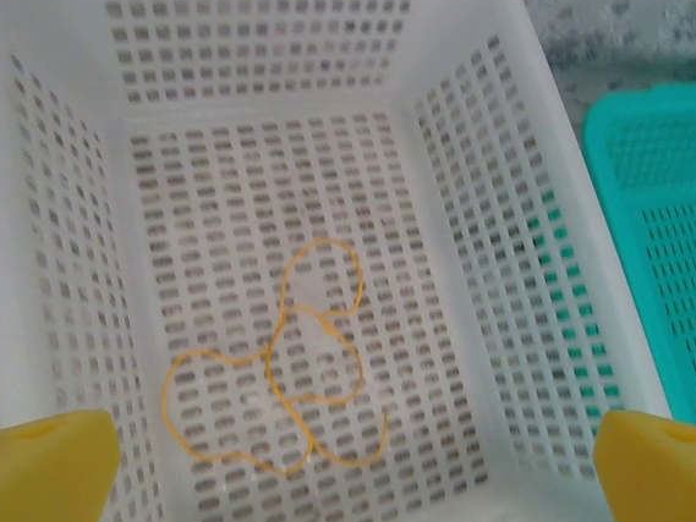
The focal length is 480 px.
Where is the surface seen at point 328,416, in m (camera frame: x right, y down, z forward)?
(-0.011, 0.089, 0.277)

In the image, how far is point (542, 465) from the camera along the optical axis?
10.84 inches

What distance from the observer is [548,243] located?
25.8 centimetres

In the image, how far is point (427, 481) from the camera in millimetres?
287

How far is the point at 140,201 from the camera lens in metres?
0.276

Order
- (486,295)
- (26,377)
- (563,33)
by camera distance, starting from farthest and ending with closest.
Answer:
1. (563,33)
2. (486,295)
3. (26,377)

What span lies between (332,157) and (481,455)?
21.3 centimetres

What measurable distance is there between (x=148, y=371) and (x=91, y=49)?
0.538 feet

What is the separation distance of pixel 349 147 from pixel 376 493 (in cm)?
21.7

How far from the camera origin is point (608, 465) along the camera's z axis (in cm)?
9.0

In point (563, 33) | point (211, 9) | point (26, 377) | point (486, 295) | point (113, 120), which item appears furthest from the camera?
point (563, 33)

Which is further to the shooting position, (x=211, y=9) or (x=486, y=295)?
(x=486, y=295)

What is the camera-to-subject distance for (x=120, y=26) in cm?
23.6

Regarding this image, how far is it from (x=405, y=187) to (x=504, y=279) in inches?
3.62

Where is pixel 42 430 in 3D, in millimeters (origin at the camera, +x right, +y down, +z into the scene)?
(-52, 29, 80)

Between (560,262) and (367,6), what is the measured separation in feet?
0.584

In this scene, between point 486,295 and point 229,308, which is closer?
point 229,308

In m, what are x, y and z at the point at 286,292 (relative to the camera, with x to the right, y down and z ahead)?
(-0.037, 0.019, 0.288)

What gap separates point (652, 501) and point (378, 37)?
27.9 centimetres

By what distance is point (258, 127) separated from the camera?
0.308 m

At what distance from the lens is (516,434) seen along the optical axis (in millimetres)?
289

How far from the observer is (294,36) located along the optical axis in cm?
27.3

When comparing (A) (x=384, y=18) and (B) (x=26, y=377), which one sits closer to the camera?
(B) (x=26, y=377)
